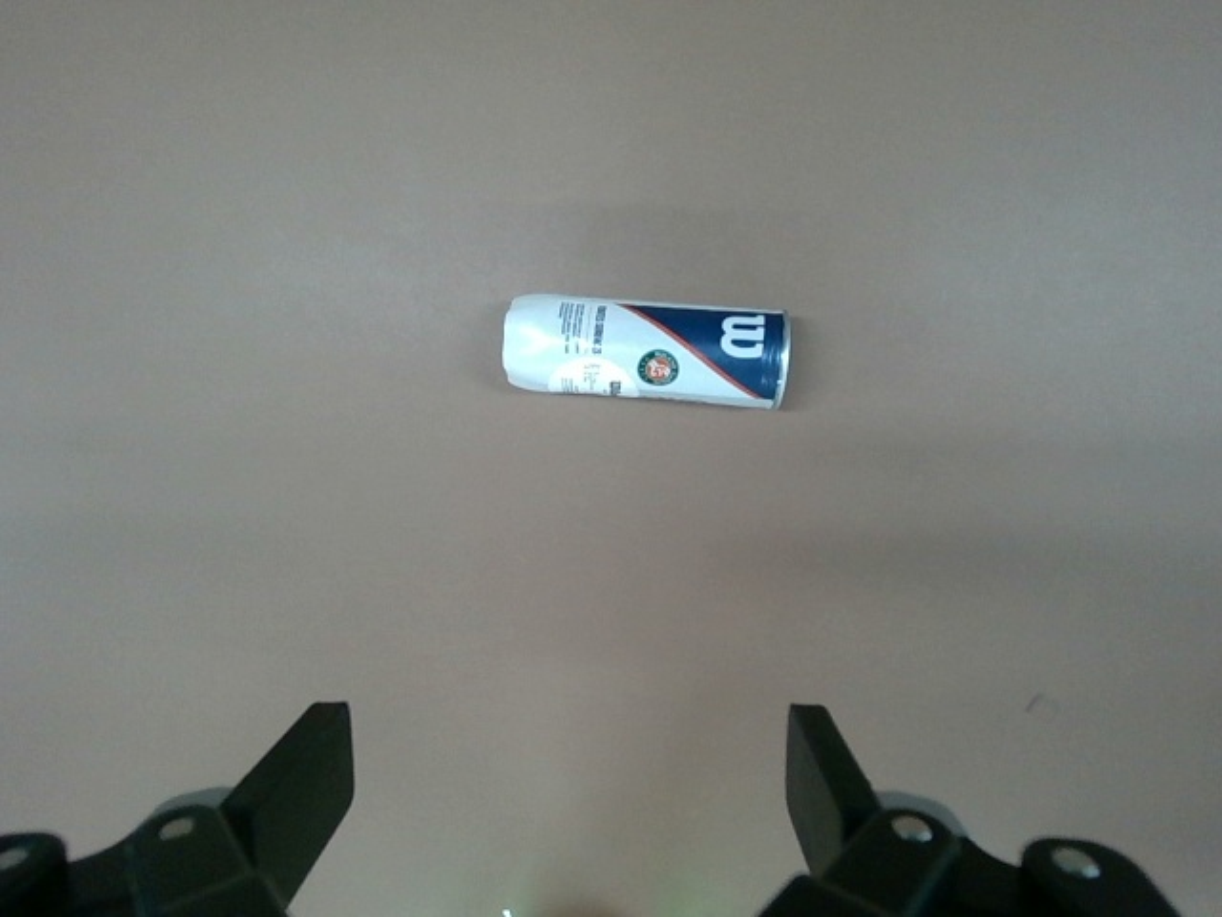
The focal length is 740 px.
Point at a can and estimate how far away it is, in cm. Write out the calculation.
Pixel: (569, 344)
Edge pixels: (505, 340), (787, 360)
Size in the image = sqrt((787 - 505)^2 + (360 - 340)^2) = 283 px
Actual size: about 20.6 cm
Depth = focal length * actual size / size in the image = 740 * 20.6 / 283 = 53.9 cm
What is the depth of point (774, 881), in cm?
67.7
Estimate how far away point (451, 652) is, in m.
0.663
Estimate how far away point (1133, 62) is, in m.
0.552
